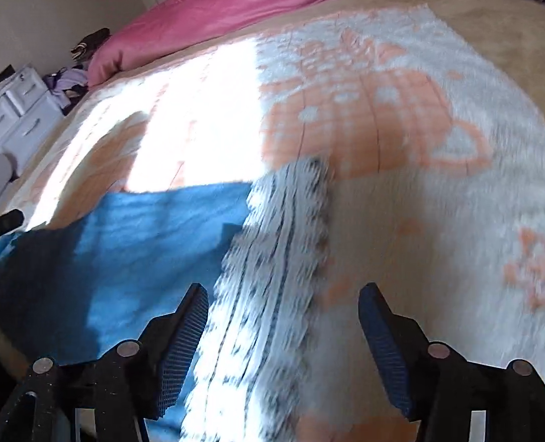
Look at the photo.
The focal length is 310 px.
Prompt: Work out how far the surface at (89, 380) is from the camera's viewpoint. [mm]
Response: 65

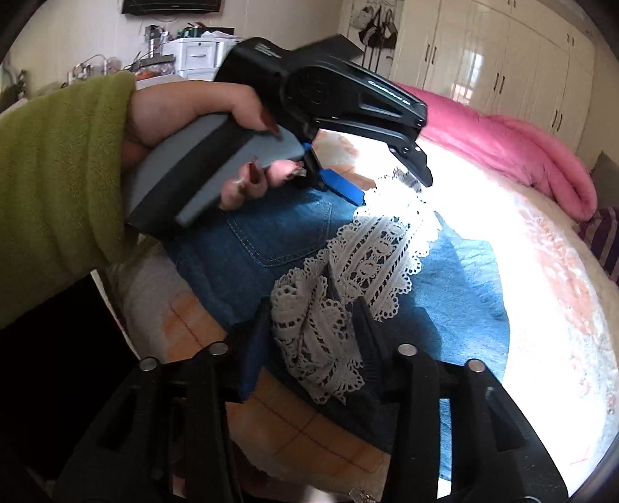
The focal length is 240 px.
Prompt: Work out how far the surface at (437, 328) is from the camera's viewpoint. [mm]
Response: 143

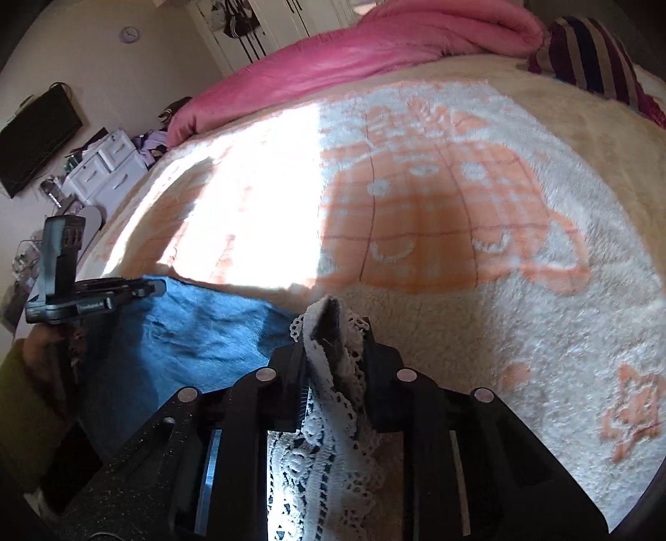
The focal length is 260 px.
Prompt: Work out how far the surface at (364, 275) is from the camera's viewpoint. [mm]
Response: 167

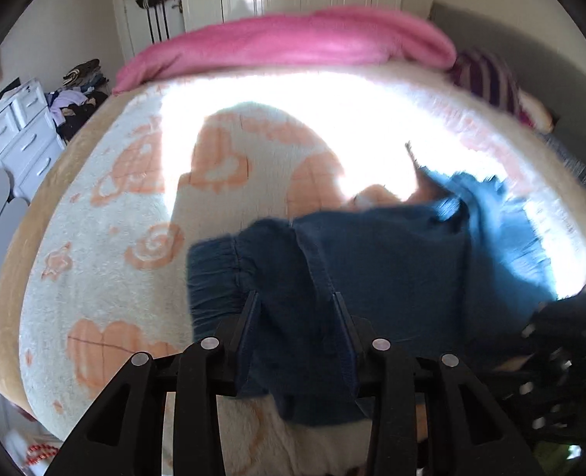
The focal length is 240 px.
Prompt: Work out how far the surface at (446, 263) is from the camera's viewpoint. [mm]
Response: 201

